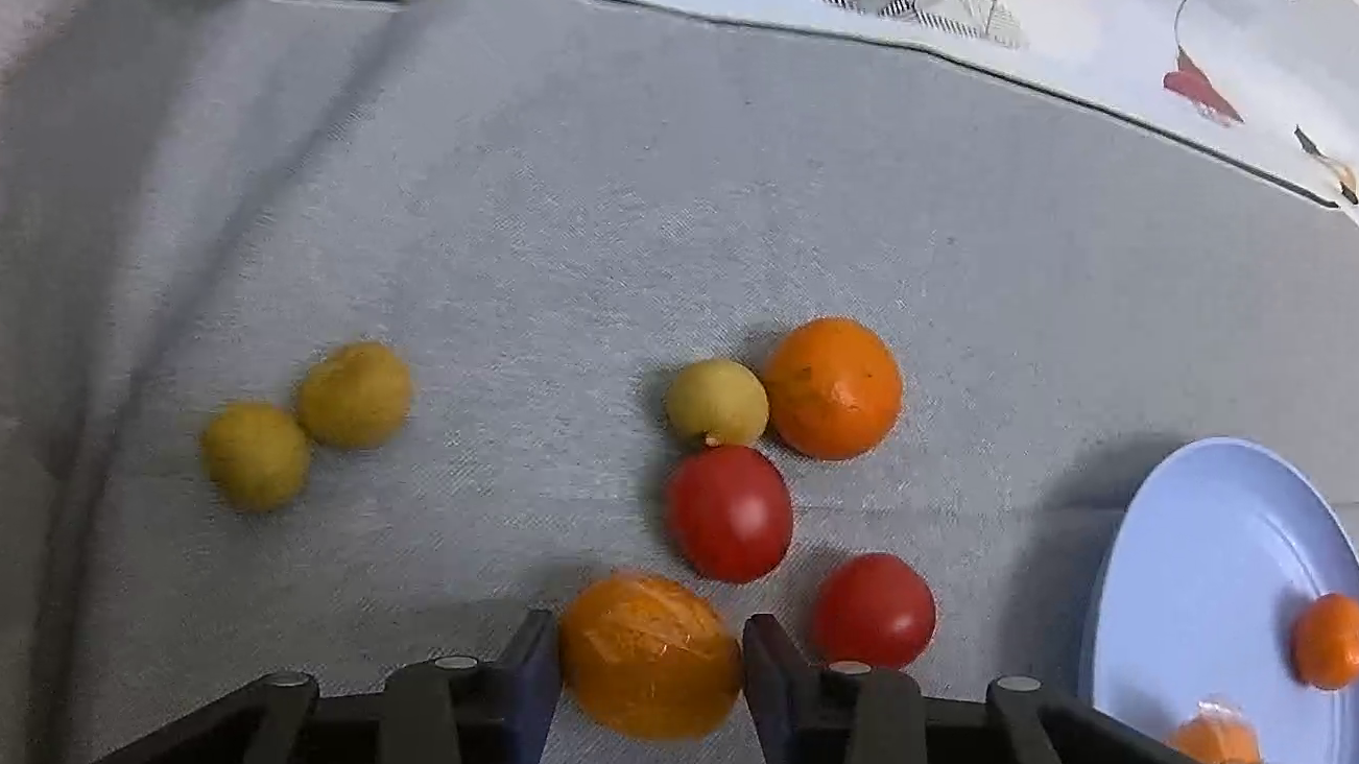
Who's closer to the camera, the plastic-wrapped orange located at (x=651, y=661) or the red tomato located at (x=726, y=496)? the plastic-wrapped orange
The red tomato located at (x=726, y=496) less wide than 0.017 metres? no
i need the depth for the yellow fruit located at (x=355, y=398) 17.8 centimetres
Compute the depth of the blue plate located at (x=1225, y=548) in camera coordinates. 23.7 centimetres
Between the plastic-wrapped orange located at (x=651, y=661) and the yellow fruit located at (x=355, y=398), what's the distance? 9.6 centimetres
